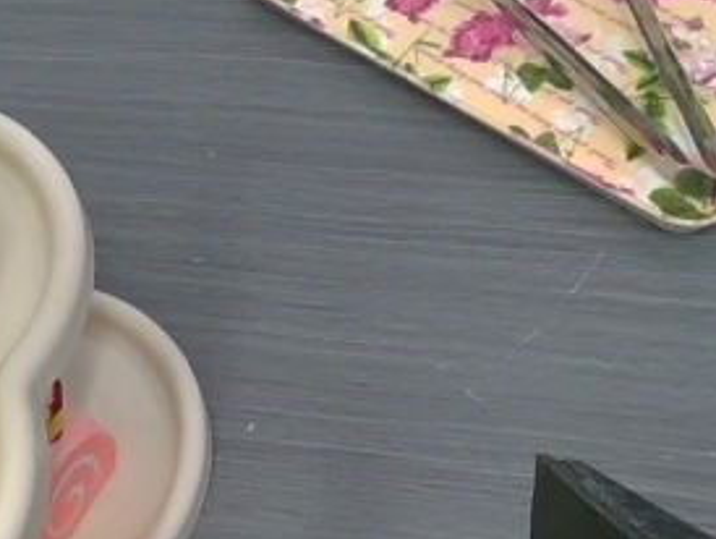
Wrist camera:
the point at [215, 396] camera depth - 440mm
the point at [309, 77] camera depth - 540mm
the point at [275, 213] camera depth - 493mm
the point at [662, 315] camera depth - 456mm
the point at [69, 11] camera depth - 575mm
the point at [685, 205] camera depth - 483mm
